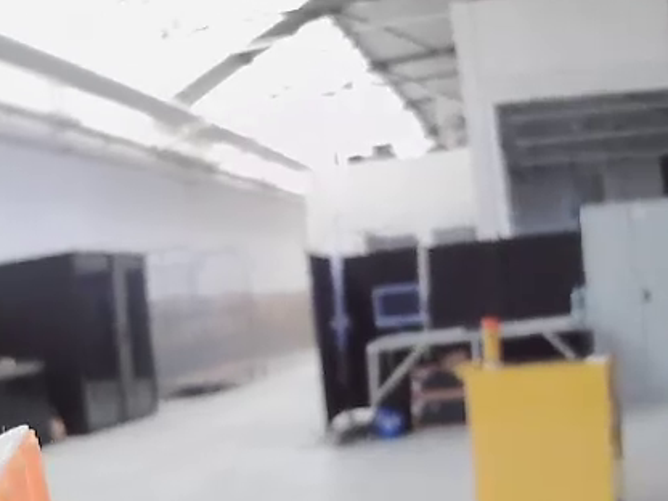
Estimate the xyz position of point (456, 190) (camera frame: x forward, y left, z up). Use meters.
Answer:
(8.781, -1.219, 0.608)

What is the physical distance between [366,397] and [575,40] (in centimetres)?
353.4

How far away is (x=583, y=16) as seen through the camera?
23.721 feet

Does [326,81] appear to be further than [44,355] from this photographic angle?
Yes

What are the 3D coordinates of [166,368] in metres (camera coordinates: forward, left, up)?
(8.047, 1.558, -1.080)

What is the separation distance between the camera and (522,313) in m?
6.637

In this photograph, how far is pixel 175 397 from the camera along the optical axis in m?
8.169

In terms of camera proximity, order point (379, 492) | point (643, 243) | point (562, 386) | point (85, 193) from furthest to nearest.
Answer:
point (85, 193)
point (643, 243)
point (379, 492)
point (562, 386)

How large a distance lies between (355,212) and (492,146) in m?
2.140

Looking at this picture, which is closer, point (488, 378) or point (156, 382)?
point (488, 378)

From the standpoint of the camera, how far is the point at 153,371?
7.883 meters

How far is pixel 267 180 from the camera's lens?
1013.0cm

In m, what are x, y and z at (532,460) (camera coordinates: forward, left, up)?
(3.628, -0.845, -0.888)

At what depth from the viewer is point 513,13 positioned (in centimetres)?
746.7

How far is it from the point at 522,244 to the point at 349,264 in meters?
1.409

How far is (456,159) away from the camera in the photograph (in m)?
8.846

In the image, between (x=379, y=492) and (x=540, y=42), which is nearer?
(x=379, y=492)

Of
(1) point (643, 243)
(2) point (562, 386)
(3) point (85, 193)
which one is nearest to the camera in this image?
(2) point (562, 386)

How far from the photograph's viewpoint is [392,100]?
373.46 inches

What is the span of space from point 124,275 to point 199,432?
1.540 meters

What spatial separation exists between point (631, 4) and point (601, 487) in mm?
5001

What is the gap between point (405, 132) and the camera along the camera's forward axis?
9.372 metres

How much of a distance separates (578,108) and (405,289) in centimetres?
219.0
